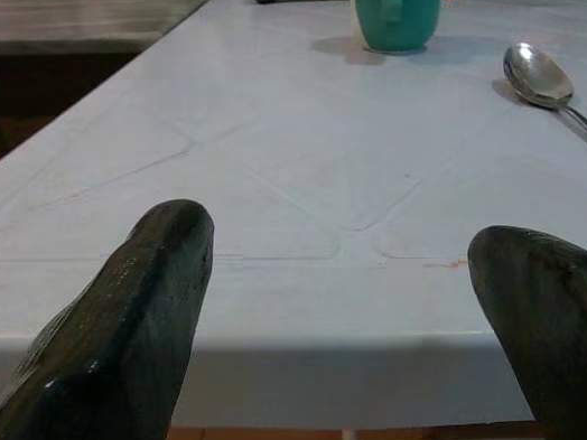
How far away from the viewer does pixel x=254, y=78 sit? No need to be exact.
Roughly 35 cm
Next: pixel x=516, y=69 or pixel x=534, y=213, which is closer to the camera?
Pixel x=534, y=213
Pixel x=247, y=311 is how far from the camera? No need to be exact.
Roughly 14 cm
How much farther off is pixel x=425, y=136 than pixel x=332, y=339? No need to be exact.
Roughly 11 cm
